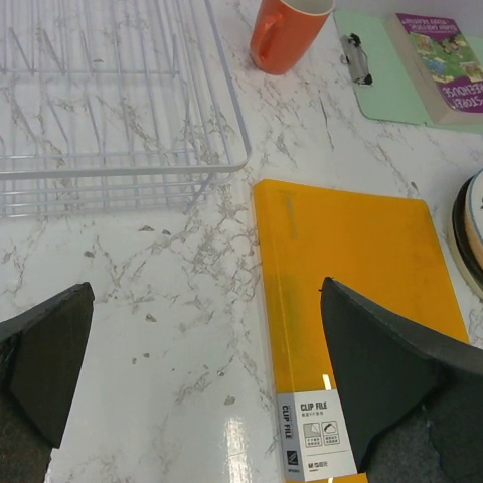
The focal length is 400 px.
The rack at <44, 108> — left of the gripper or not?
yes
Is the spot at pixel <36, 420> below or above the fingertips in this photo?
In the photo, the spot at pixel <36, 420> is below the fingertips.
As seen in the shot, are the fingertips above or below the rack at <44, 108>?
In the shot, the fingertips are below the rack at <44, 108>.
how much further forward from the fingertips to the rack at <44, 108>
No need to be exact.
Around 31 centimeters forward.
